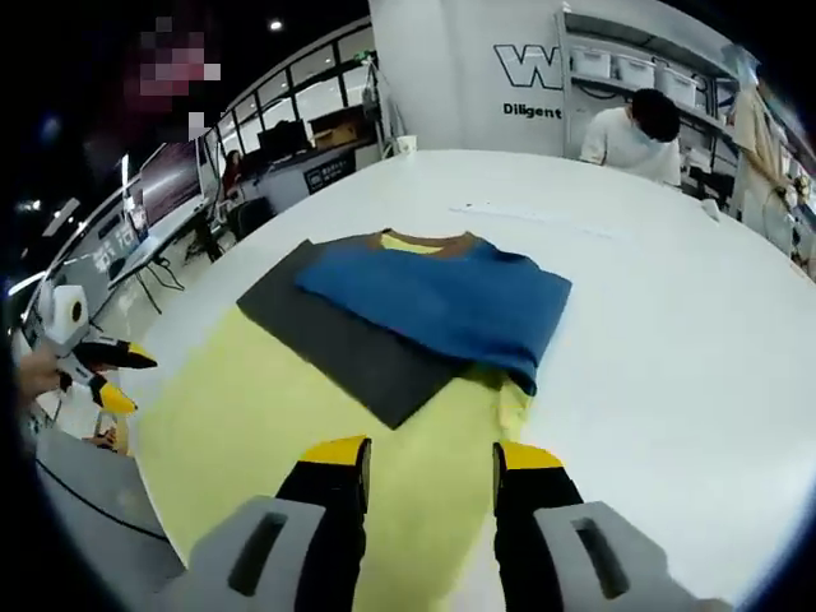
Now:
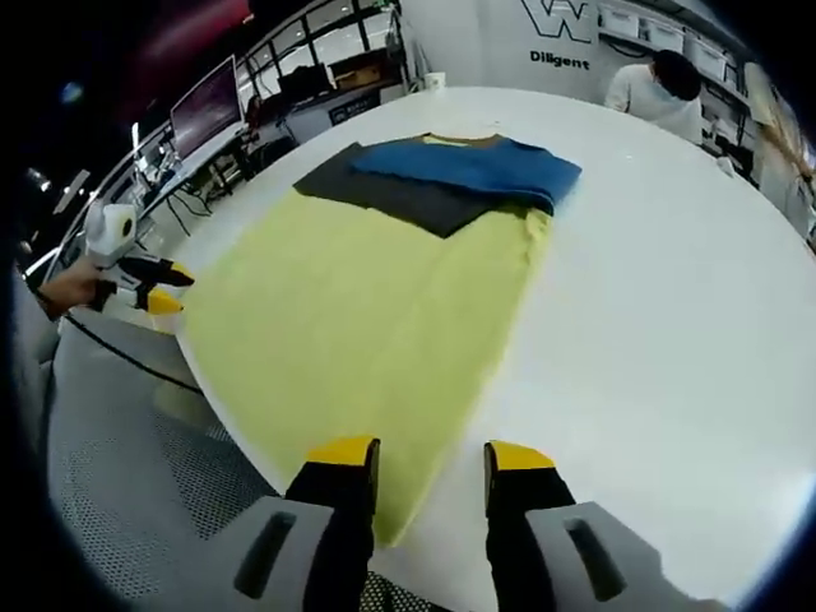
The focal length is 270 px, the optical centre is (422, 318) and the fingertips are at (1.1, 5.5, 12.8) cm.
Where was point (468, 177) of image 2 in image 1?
[427, 324]
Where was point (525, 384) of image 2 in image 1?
out of view
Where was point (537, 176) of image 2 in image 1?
[516, 317]
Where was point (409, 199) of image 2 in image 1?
[354, 354]
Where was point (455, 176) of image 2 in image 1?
[412, 320]
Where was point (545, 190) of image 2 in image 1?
[524, 349]
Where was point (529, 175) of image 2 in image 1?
[506, 317]
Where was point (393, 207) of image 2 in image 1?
[334, 366]
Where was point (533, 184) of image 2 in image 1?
[510, 336]
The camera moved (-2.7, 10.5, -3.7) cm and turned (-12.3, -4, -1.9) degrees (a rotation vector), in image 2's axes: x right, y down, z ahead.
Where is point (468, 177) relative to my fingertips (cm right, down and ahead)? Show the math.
In image 1: (427, 324)
Lens distortion: too large to triangulate
Depth by eye: about 25.9 cm
Right of the camera: about 4.9 cm
Down from the camera: about -15.1 cm
Offset = (right, down, depth) - fingertips = (4.9, -15.1, 25.9) - (1.1, 5.5, 12.8) = (3.8, -20.6, 13.1) cm
Between the fingers? no
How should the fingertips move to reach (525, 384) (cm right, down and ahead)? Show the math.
In image 1: out of view, so can't triangulate
Depth by eye: about 14.3 cm
Right of the camera: about 5.9 cm
Down from the camera: about 3.8 cm
Offset = (right, down, depth) - fingertips = (5.9, 3.8, 14.3) - (1.1, 5.5, 12.8) = (4.8, -1.7, 1.5) cm
Between the fingers? no
